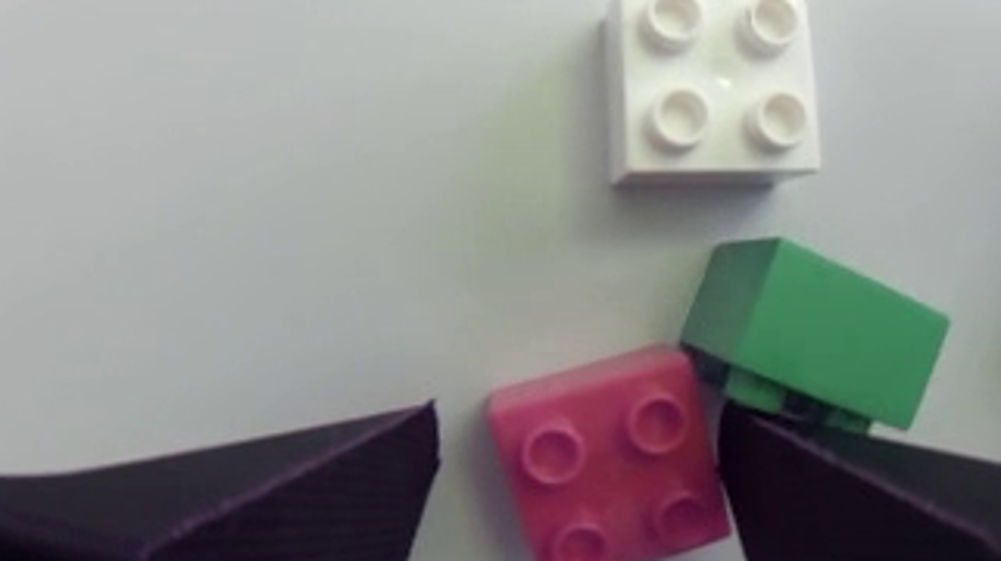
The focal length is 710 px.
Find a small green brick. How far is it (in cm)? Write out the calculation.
Pixel: (802, 322)
Edges: (792, 390), (840, 265)
Apparent size = √((840 − 792)² + (390 − 265)²) = 134 px
Real size ≈ 1.9 cm
Depth = focal length × real size / apparent size = 710 × 1.9 / 134 = 10.1 cm
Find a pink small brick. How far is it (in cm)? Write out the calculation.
Pixel: (600, 431)
Edges: (512, 492), (707, 439)
Apparent size = √((707 − 512)² + (492 − 439)²) = 202 px
Real size ≈ 3.1 cm
Depth = focal length × real size / apparent size = 710 × 3.1 / 202 = 10.9 cm
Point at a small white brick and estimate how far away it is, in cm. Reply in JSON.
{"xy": [712, 101], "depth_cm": 10.5}
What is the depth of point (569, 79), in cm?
12.2
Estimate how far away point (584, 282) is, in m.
0.122
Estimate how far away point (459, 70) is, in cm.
12.1
